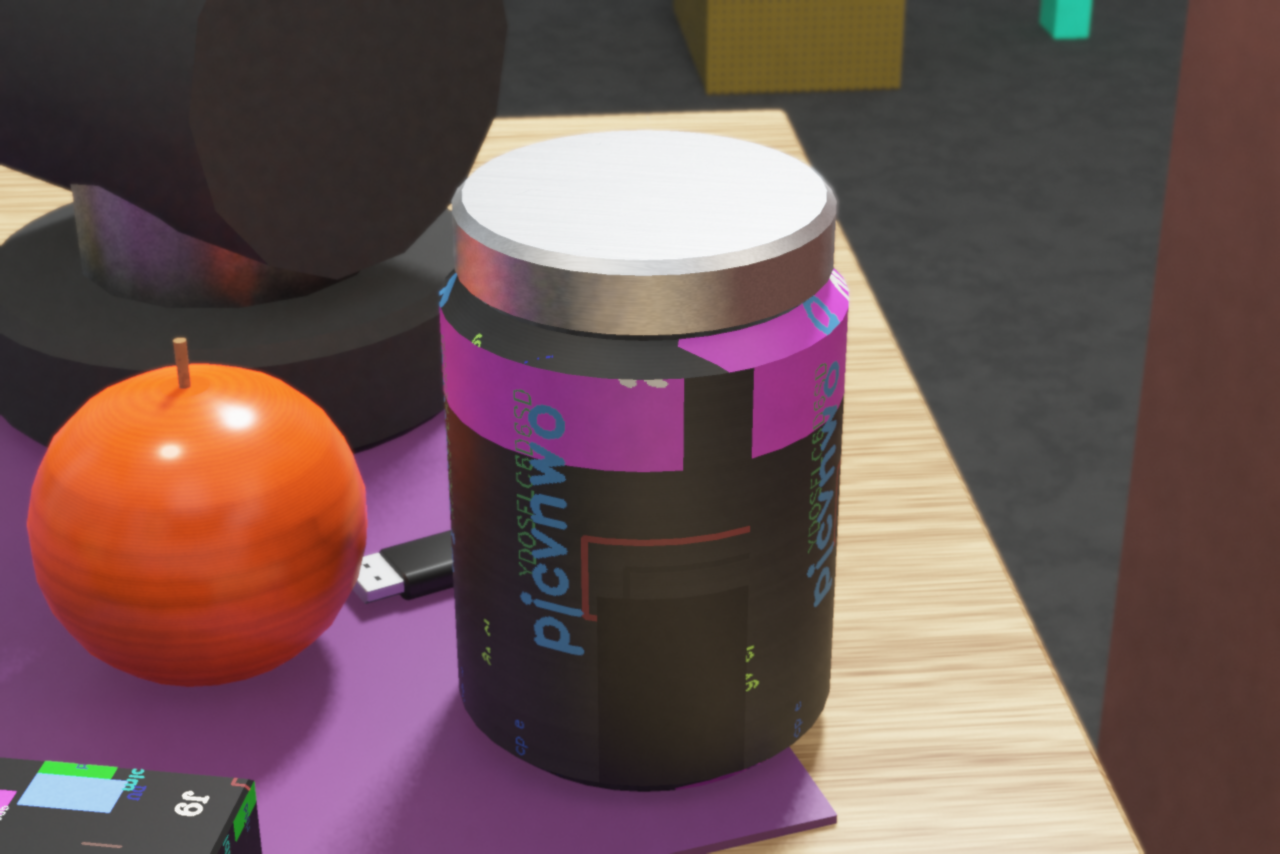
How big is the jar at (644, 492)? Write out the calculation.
True span ~ 12.7 cm
Opposite edges: (644, 131), (644, 791)
Apparent span = 791 - 131 = 660 px
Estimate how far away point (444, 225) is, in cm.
56.5
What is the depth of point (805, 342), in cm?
36.0
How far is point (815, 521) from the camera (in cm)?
38.1
